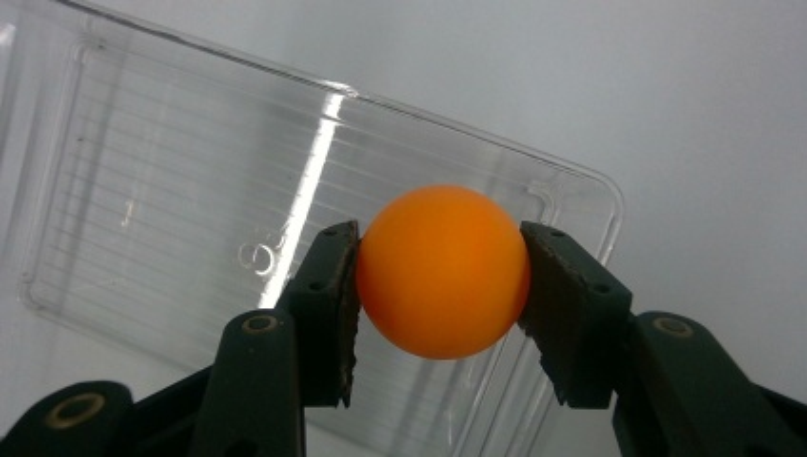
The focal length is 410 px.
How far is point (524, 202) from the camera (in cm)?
19.2
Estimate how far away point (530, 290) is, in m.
0.09
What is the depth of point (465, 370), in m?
0.20
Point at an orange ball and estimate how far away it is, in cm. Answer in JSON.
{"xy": [444, 261], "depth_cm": 7.5}
